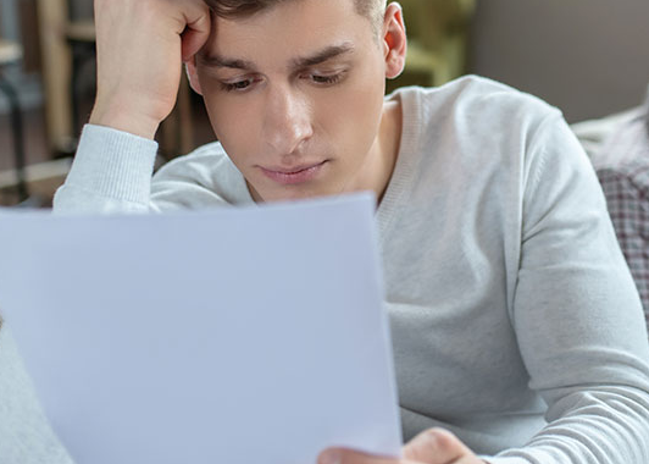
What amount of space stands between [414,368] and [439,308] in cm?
8

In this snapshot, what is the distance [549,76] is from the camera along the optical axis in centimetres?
498

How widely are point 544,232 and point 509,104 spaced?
0.62 ft

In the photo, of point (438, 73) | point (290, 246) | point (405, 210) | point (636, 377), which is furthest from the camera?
point (438, 73)

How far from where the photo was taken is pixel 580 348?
104cm

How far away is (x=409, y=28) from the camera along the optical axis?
4983 mm

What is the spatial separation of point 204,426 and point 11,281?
0.16 m

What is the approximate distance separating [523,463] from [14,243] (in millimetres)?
442

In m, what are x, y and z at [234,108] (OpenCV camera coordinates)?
(-0.09, -0.12, 1.06)

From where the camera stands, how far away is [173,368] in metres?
0.67

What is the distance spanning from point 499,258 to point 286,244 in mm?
595

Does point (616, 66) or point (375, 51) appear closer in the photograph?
point (375, 51)

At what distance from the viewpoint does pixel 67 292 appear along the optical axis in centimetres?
67

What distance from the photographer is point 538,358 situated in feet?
3.56

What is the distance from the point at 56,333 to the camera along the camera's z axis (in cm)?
70

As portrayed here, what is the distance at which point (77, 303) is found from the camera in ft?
2.21

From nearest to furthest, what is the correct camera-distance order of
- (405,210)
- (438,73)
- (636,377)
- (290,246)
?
(290,246)
(636,377)
(405,210)
(438,73)

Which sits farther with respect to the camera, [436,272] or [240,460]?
[436,272]

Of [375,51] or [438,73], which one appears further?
[438,73]

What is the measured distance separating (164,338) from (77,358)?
78 mm

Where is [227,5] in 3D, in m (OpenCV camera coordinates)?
(-0.09, -0.22, 1.03)

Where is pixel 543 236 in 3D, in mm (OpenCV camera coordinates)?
(231, 5, 1118)

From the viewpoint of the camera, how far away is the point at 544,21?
497 cm
